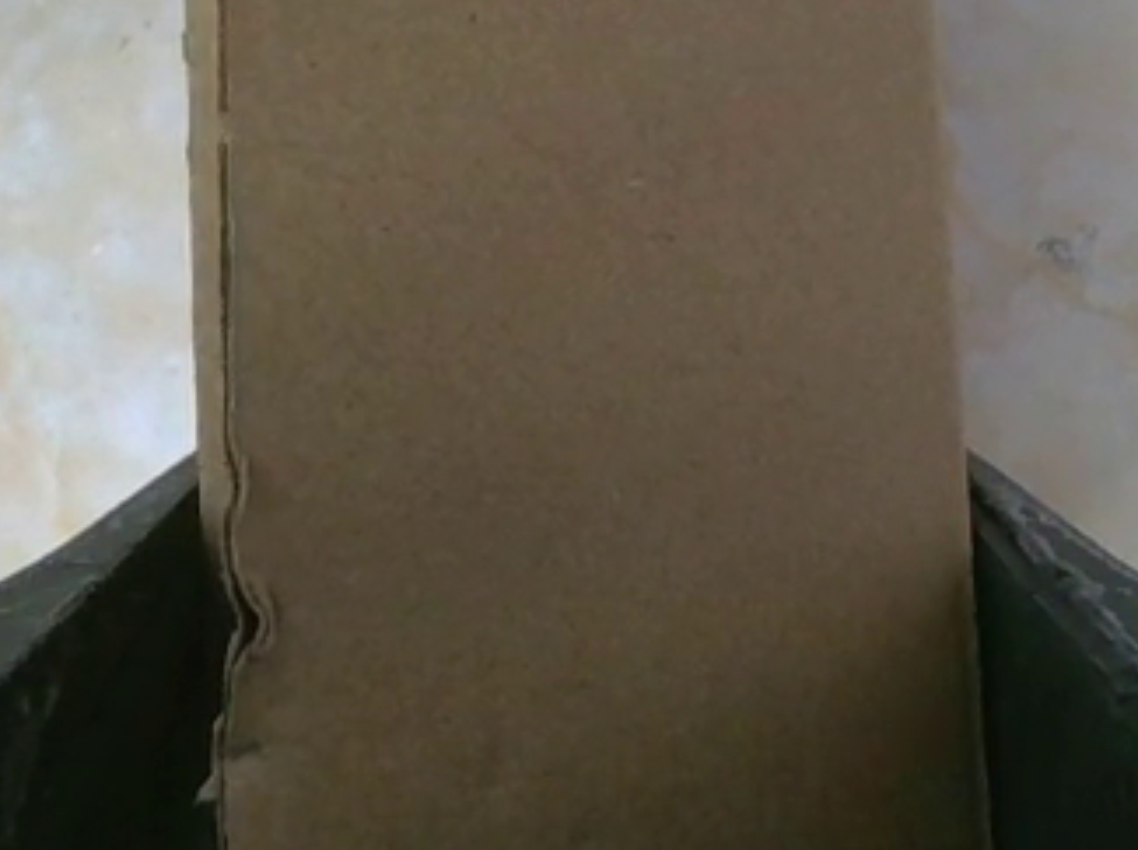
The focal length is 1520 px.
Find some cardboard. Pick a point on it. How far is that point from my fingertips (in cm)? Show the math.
Where the fingertips would meet: pixel (601, 481), depth ≈ 14.9 cm
Cardboard: pixel (583, 369), depth ≈ 11.4 cm
Ahead = object depth - fingertip depth = 11.4 - 14.9 = -3.5 cm
Right of the fingertips ≈ 0.0 cm
Down from the fingertips ≈ -1.3 cm
Straight-line distance = √(ahead² + right² + down²) = √((-3.5)² + 0.0² + (-1.3)²) = 3.7 cm
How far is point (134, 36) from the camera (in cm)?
31.8
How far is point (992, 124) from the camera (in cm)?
30.0
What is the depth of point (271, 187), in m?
0.113
